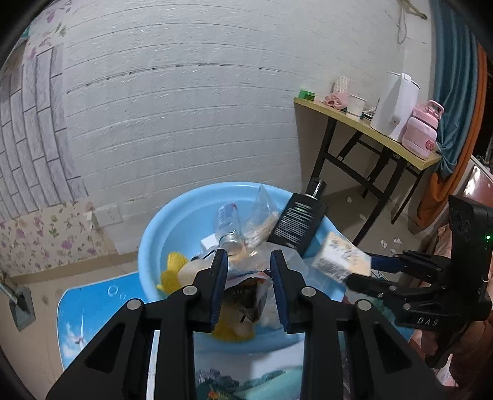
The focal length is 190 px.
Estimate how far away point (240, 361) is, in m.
0.176
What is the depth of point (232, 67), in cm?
51.9
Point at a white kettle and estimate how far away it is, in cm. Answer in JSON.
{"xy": [394, 117], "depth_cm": 35.3}
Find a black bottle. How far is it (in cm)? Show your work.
Position in the image: (298, 222)
Opposite edges: (286, 205), (320, 223)
Size in the image = √((320 − 286)² + (223 − 205)²) = 38 px
Real size ≈ 5.2 cm
Depth = focal length × real size ÷ size in the image = 190 × 5.2 ÷ 38 = 26.0 cm
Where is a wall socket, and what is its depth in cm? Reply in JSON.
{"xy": [108, 214], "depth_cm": 61.9}
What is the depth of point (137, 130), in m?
0.508
